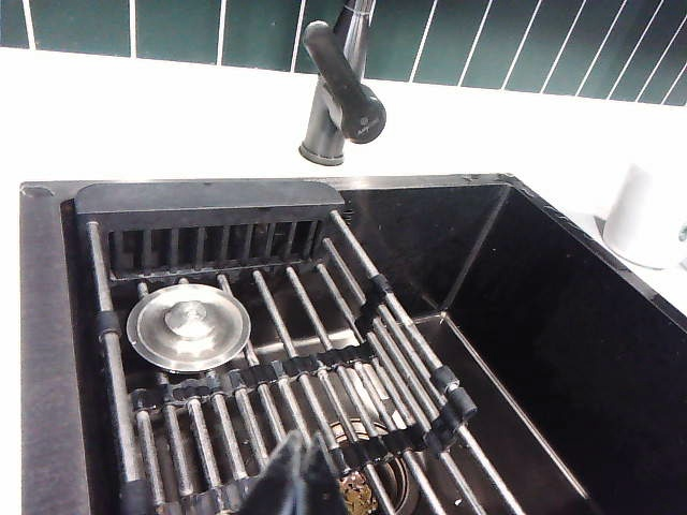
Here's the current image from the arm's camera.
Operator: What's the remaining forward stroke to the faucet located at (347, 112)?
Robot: 35 cm
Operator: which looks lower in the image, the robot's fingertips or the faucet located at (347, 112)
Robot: the robot's fingertips
